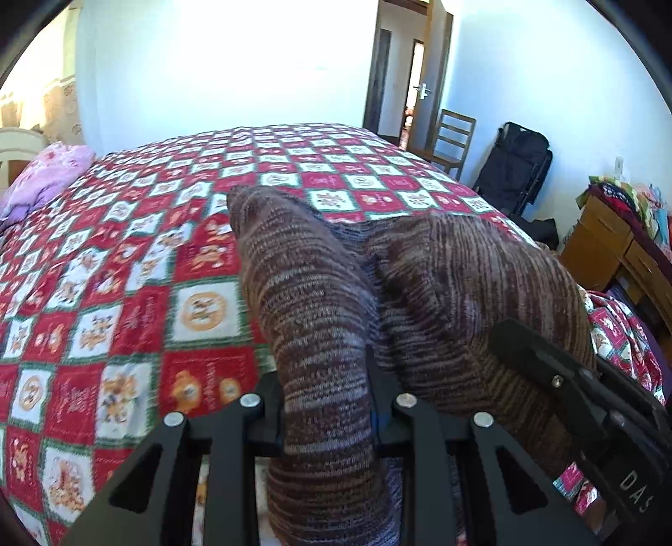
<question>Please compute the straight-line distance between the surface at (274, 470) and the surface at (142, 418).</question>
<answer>I get 6.7 in.</answer>
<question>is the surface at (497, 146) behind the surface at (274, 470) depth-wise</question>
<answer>Yes.</answer>
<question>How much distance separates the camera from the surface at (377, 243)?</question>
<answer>About 6.0 in.</answer>
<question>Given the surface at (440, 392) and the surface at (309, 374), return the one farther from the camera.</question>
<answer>My answer is the surface at (440, 392).</answer>
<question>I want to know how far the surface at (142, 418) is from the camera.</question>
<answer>Its depth is about 6.0 in.</answer>
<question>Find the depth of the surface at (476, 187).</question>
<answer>Close to 72.3 in.</answer>
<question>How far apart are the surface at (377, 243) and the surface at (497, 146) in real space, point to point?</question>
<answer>Close to 88.7 in.</answer>
